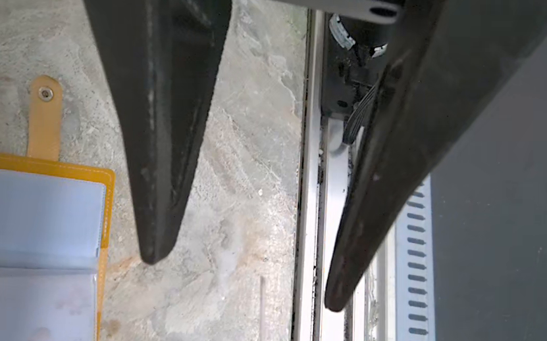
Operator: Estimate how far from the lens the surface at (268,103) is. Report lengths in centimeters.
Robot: The depth is 41 cm.
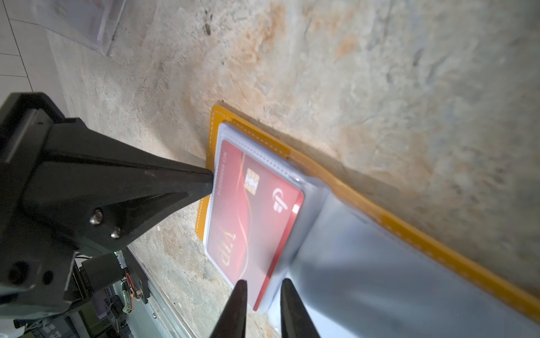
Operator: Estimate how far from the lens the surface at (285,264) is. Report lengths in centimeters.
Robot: The depth is 9 cm.
